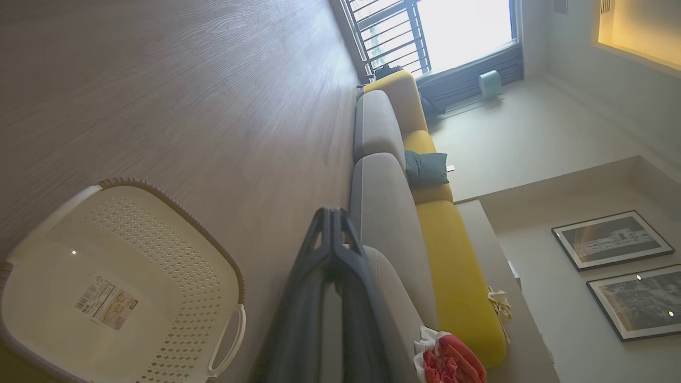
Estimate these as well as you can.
How much more depth does point x=405, y=77 have than point x=536, y=159?
1) 1.6 feet
2) 3.4 feet
1) 1.6 feet

Point x=370, y=221 or point x=246, y=88, which one's closer?
1) point x=370, y=221
2) point x=246, y=88
2) point x=246, y=88

Find the depth of point x=567, y=46.
1) 5.0 feet
2) 14.0 feet
3) 8.4 feet
4) 23.5 feet
3) 8.4 feet

How far away from the viewer does point x=470, y=224 sit?
1) 6.4 feet
2) 3.7 feet
3) 2.2 feet
1) 6.4 feet

